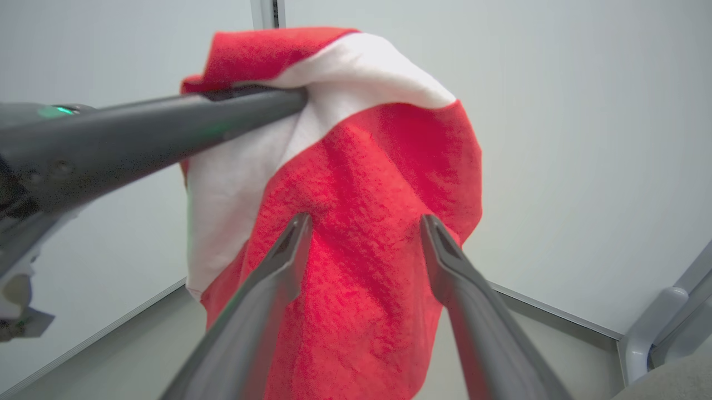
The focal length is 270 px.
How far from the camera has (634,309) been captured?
52.2 cm

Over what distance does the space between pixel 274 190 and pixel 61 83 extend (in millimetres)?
502

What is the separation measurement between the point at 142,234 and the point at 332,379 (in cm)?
60.4

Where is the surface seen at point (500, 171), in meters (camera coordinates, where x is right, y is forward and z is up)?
(0.298, 0.561, 0.056)

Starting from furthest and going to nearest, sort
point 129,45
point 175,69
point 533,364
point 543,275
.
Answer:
point 543,275, point 175,69, point 129,45, point 533,364

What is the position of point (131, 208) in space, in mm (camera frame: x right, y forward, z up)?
(-429, 512, -20)

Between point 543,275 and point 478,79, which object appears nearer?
point 478,79

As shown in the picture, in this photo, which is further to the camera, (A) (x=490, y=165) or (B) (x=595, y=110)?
(A) (x=490, y=165)

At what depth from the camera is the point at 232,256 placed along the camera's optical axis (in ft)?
0.420

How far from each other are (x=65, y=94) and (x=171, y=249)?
0.350 metres

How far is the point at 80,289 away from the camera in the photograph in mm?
477

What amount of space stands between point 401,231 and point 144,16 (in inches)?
22.50

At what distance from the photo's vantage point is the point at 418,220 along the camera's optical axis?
0.121 meters

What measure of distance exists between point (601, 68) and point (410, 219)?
0.518 metres

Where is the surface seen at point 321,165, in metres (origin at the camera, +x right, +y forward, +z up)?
(-0.014, 0.114, 0.014)

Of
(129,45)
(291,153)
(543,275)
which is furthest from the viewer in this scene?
(543,275)

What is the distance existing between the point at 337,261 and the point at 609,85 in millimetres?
553

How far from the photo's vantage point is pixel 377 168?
11.4 cm

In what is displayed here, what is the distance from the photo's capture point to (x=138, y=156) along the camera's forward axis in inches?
3.17

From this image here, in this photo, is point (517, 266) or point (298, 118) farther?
point (517, 266)

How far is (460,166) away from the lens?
124mm

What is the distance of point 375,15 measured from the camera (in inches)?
22.21

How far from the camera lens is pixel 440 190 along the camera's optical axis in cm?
12.9
